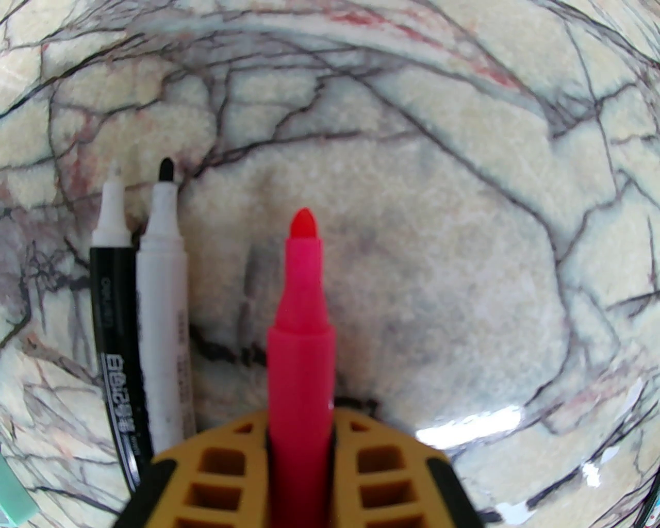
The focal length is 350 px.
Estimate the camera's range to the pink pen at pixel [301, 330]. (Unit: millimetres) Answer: Approx. 71 millimetres.
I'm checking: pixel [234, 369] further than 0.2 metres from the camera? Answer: No.
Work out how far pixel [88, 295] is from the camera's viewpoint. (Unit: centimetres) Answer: Approx. 10.1 centimetres.
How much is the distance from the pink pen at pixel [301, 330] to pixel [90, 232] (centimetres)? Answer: Approx. 8.1 centimetres.
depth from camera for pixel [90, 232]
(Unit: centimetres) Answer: Approx. 10.0 centimetres.
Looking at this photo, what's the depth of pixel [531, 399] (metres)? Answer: Approx. 0.085 metres.
